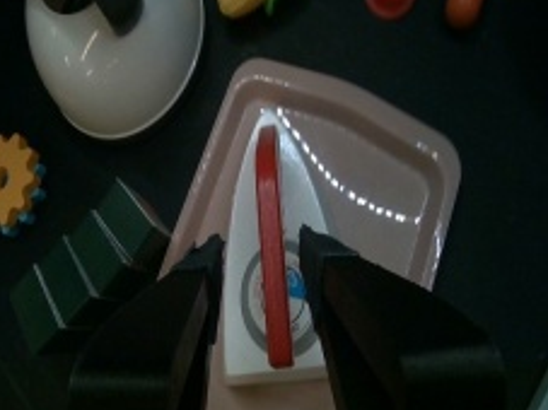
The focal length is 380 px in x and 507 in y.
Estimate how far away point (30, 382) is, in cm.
24.9
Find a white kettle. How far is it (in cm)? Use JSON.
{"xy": [117, 20], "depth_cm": 20.3}
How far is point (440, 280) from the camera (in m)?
0.214
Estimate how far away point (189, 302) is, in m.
0.093
